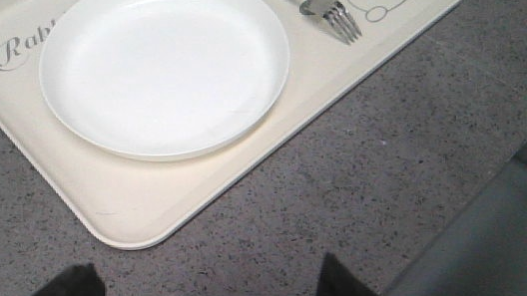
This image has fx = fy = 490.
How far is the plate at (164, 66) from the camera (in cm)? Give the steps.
Physical size ≈ 18.4 cm
Edge pixels: (39, 66), (288, 66)
Apparent size = 288 - 39 = 249 px
Depth = focal length * physical size / apparent size = 490 * 18.4 / 249 = 36.2 cm
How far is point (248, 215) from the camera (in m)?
0.317
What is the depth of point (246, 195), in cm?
32.5
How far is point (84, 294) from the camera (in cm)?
10.6
